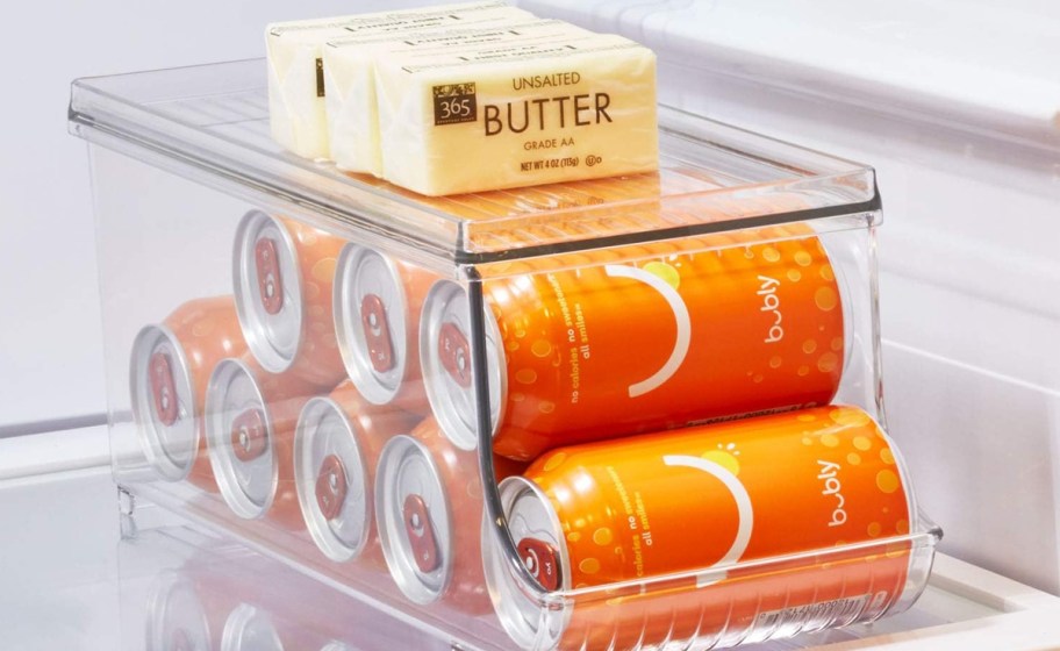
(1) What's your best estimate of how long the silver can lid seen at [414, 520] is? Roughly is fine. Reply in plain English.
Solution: Maybe 0.05 meters.
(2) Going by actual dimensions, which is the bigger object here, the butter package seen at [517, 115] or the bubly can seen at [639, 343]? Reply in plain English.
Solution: It's the bubly can.
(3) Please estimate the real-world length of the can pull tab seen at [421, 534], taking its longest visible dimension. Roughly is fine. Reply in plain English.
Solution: close to 0.02 meters
